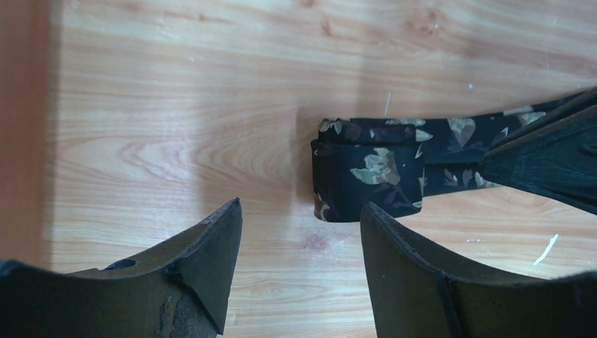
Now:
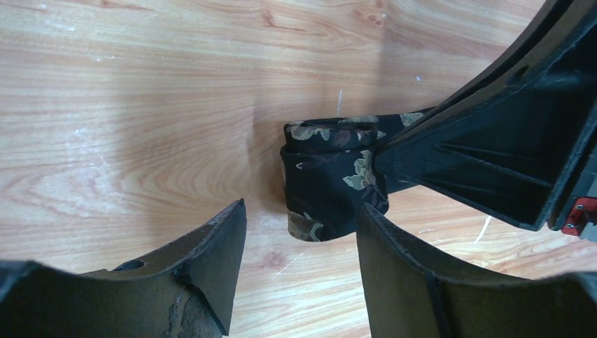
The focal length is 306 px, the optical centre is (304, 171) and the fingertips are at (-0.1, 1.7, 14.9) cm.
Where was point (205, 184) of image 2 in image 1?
[262, 165]
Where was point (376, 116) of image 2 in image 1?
[424, 119]
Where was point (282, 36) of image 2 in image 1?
[337, 44]
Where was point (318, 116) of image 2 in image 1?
[365, 115]
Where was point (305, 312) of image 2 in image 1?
[341, 298]
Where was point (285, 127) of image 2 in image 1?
[322, 121]
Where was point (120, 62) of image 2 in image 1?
[207, 62]
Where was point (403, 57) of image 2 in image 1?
[456, 65]
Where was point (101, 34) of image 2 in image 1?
[197, 41]
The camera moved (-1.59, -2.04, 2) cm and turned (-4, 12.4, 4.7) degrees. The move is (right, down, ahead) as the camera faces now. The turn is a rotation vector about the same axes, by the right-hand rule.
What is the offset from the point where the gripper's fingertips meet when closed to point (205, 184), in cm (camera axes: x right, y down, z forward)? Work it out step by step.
In image 1: (262, 165)
Lens distortion: small
Corrected for the turn = (262, 165) rotated by (4, -12.4, -4.7) degrees = (190, 149)
Disparity in y = 149 - 184 = -35 px
Pixels from centre = 149 - 171 = -22 px
Depth = (focal length · move down - pixels from centre · move ahead) / disparity = (306 · (-2.04) - (-22) · 2) / (-35) = (-624.24 - (-44)) / (-35) = -580.24 / (-35) = 16.6 cm
Right of the camera = (x - centre x) · depth / focal length = (205 - 304) · 16.6 / 306 = -5.4 cm
Down from the camera = (y - centre y) · depth / focal length = (184 - 171) · 16.6 / 306 = 0.7 cm
From the fingertips = (right, down, depth) - fingertips = (-5.4, 0.7, 16.6) - (-0.1, 1.7, 14.9) = (-5.3, -1.0, 1.7) cm
Between the fingers? no
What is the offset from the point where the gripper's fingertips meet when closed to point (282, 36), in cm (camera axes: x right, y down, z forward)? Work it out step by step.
In image 1: (337, 44)
Lens distortion: small
Corrected for the turn = (337, 44) rotated by (4, -12.4, -4.7) degrees = (259, 18)
Disparity in x = 259 - 282 = -23 px
Pixels from centre = 259 - 304 = -45 px
Depth = (focal length · move right - pixels from centre · move ahead) / disparity = (306 · (-1.59) - (-45) · 2) / (-23) = (-486.54 - (-90)) / (-23) = -396.54 / (-23) = 17.2 cm
Right of the camera = (x - centre x) · depth / focal length = (282 - 304) · 17.2 / 306 = -1.2 cm
Down from the camera = (y - centre y) · depth / focal length = (36 - 171) · 17.2 / 306 = -7.6 cm
From the fingertips = (right, down, depth) - fingertips = (-1.2, -7.6, 17.2) - (-0.1, 1.7, 14.9) = (-1.1, -9.3, 2.3) cm
Between the fingers? no
